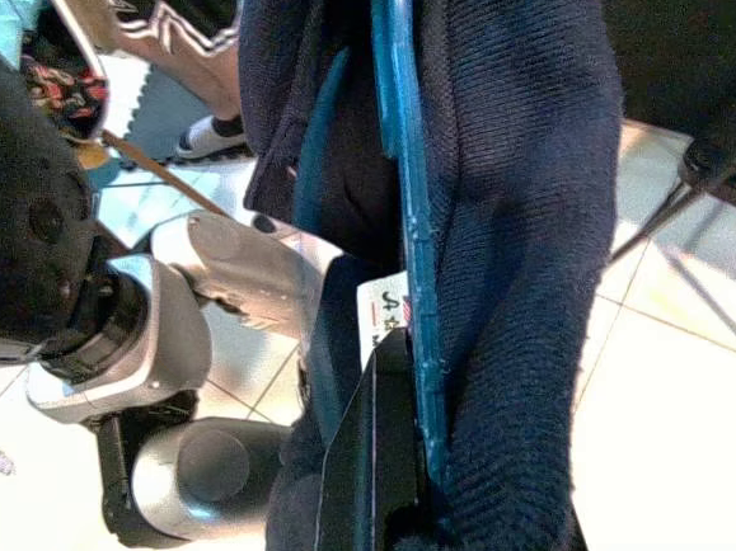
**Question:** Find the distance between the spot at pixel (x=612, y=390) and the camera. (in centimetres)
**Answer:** 89.7

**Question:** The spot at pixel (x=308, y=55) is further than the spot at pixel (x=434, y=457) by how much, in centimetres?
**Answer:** 7.0

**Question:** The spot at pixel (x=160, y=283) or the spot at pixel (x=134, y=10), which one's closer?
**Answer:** spot at pixel (x=160, y=283)

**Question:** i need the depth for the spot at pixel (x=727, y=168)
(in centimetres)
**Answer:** 67.1

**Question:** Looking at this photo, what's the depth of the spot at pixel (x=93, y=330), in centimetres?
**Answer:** 30.4

